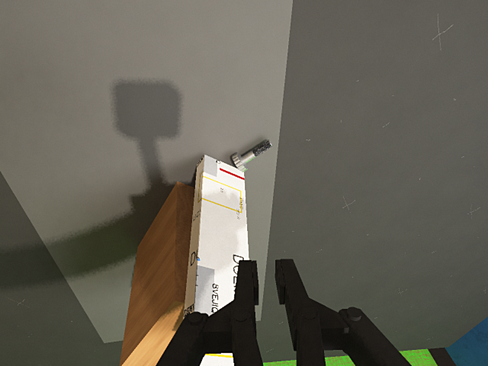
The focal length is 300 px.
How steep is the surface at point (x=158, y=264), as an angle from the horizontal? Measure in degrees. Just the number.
90
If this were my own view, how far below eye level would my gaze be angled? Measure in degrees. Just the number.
51
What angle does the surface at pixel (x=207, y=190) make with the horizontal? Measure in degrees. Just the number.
78
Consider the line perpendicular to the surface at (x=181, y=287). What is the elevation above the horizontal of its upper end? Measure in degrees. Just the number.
0
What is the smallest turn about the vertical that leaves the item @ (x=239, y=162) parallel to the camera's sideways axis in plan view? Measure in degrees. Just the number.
33
